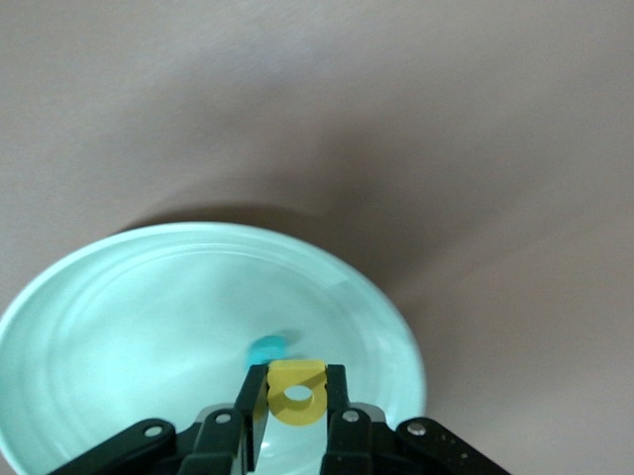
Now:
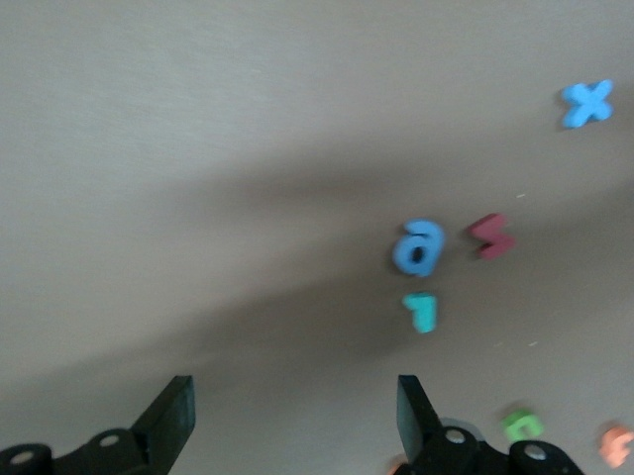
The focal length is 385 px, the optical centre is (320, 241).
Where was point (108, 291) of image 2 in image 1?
out of view
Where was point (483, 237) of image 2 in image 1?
out of view
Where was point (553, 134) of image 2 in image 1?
out of view
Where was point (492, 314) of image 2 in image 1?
out of view
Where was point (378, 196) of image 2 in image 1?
out of view
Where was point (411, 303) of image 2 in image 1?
out of view
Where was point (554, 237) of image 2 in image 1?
out of view
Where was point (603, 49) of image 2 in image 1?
out of view
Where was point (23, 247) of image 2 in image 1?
[603, 105]
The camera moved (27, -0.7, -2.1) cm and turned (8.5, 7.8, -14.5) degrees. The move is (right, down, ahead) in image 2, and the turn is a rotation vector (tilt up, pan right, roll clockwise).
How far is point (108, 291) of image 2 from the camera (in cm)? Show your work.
Same point in image 1: out of view, so can't triangulate
Depth ≈ 22.0 cm
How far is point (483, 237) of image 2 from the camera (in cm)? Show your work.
Same point in image 1: out of view, so can't triangulate
Depth ≈ 23.6 cm
